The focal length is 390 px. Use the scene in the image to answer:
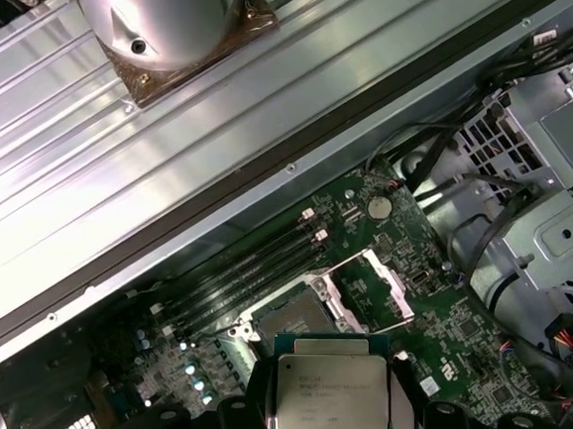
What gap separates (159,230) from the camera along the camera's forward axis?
0.191 meters

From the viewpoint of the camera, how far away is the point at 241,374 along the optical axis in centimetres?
32.8

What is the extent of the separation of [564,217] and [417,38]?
218mm

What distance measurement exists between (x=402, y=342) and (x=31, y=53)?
1.478 ft

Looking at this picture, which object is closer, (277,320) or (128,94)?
(277,320)

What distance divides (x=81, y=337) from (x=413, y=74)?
0.940 feet

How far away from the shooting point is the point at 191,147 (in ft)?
1.231

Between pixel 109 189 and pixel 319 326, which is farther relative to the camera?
pixel 109 189

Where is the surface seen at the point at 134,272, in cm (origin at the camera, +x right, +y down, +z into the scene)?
(-7.4, 2.9, 19.2)

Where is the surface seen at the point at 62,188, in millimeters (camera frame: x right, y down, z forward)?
(-215, -25, 379)

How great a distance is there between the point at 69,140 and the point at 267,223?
0.216m

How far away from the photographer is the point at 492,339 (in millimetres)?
317

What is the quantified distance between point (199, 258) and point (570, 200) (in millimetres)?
276

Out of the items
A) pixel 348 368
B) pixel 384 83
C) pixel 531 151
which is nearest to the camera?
pixel 348 368

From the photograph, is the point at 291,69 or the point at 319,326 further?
the point at 291,69

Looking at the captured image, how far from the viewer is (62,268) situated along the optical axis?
37.4 centimetres

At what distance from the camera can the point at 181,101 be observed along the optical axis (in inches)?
14.98

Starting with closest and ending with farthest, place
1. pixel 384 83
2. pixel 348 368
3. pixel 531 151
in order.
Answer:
pixel 348 368 → pixel 384 83 → pixel 531 151

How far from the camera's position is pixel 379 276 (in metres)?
0.335

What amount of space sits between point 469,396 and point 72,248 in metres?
0.375

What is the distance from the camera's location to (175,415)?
103mm

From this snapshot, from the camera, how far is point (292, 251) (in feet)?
1.092

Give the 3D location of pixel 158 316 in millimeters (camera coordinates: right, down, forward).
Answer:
(-105, 84, 323)
